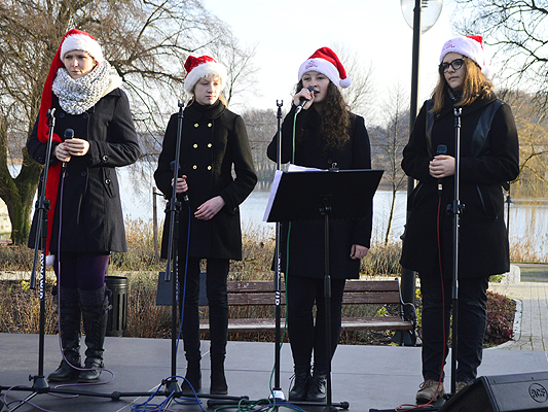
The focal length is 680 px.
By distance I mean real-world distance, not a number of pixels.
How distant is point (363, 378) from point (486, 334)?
331cm

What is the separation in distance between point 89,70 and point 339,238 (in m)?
1.64

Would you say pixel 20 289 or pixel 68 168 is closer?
pixel 68 168

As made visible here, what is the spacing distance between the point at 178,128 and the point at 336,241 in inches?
37.5

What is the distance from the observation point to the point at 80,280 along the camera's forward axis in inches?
145

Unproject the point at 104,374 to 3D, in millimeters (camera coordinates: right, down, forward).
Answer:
(-1006, 997, 3984)

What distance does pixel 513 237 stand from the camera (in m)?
19.5

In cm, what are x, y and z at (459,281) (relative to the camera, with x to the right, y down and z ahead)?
(91, 37, 335)

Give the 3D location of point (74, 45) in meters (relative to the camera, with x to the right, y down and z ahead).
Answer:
(-1.07, -0.86, 3.59)

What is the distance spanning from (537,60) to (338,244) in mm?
15187

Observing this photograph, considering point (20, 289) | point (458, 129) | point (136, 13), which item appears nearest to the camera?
point (458, 129)

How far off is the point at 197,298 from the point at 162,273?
0.49 m

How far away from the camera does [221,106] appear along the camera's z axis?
3530mm

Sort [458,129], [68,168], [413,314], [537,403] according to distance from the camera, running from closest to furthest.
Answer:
[537,403], [458,129], [68,168], [413,314]

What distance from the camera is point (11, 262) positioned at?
1109 centimetres

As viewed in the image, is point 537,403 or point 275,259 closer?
point 537,403

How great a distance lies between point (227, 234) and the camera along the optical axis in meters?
3.45

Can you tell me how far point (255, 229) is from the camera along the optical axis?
41.1ft

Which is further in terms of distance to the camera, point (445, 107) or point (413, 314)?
point (413, 314)

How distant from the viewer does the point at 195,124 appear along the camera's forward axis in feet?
11.4

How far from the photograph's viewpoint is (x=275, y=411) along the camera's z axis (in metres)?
3.13

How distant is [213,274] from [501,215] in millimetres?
1464

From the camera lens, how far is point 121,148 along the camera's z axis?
3734 mm
